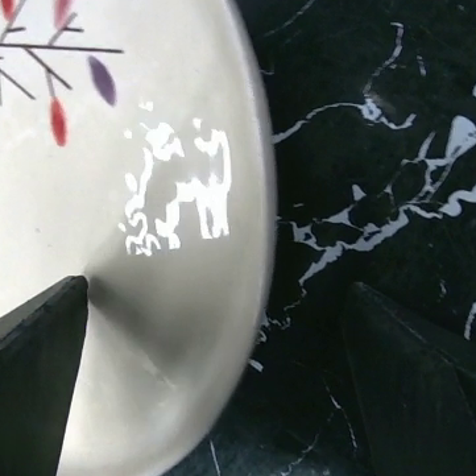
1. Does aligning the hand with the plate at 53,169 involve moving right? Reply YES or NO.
NO
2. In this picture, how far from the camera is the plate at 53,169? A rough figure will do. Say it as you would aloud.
Sixteen centimetres
